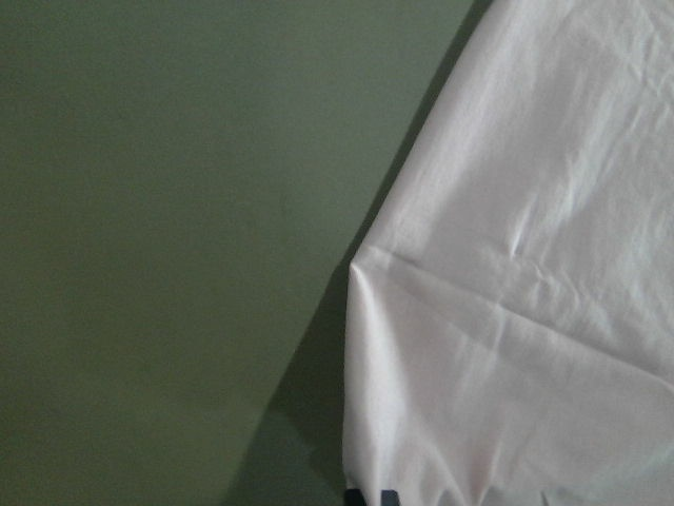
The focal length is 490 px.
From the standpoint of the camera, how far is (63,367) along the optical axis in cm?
18.0

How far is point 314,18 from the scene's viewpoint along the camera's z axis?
192 mm

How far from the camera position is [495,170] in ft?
0.648

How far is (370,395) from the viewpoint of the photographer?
0.577 feet

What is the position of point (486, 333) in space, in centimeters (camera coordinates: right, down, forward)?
(5.9, 3.1, 19.5)

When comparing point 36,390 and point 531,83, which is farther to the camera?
point 531,83

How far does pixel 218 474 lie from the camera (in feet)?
0.607

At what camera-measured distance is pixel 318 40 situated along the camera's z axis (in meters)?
0.192

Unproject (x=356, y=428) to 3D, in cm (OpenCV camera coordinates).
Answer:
(0.6, 5.9, 16.8)

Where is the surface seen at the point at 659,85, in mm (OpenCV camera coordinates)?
(136, -72, 206)

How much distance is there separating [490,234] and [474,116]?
0.048 meters

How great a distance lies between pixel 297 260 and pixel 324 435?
0.068 meters

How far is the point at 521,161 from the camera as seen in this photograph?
0.199 m

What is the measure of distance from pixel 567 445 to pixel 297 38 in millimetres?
194

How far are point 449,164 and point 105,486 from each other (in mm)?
179

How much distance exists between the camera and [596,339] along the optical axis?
0.199m

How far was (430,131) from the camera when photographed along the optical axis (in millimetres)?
195

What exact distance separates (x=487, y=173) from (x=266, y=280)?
0.097 meters

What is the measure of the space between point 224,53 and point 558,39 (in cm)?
13.6
